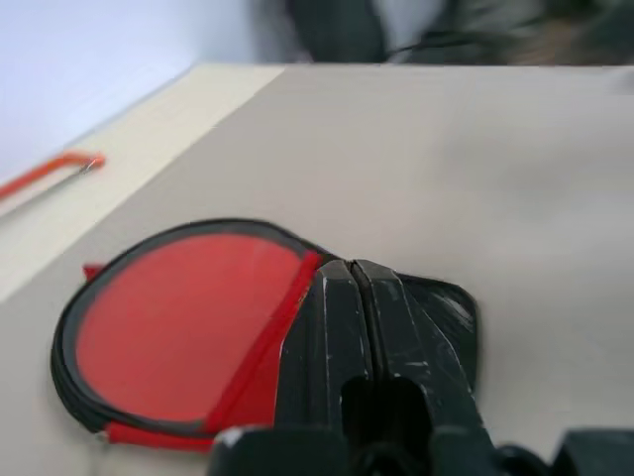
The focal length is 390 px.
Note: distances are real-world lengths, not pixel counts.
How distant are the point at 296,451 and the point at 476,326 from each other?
206 millimetres

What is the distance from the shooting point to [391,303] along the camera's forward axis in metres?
0.07

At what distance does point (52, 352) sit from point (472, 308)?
27.4 cm

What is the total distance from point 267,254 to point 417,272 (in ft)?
0.36

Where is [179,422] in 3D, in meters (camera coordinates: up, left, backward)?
(-0.097, 0.073, -0.206)

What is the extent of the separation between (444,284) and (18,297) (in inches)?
14.19

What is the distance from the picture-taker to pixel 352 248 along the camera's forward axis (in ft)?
1.00

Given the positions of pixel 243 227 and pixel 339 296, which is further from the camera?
pixel 243 227

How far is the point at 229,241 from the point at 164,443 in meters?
0.15

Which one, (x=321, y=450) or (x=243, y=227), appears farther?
(x=243, y=227)

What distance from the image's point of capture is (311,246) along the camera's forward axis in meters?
0.30

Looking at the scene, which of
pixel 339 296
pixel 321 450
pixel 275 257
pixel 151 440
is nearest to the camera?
pixel 321 450

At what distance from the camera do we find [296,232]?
33.0cm

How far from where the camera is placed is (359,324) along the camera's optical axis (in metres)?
0.07

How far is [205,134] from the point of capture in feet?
1.70

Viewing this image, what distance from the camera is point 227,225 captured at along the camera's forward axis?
33.1cm

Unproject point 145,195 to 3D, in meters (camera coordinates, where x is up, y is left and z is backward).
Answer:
(0.048, 0.187, -0.425)

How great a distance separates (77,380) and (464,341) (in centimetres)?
23.2

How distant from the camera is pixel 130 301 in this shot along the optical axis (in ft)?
0.93

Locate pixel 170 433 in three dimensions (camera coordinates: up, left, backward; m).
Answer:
(-0.102, 0.077, -0.203)

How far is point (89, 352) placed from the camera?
253 mm

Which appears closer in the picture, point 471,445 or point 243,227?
point 471,445

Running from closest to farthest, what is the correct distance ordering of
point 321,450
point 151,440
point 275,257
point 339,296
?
point 321,450 → point 339,296 → point 151,440 → point 275,257
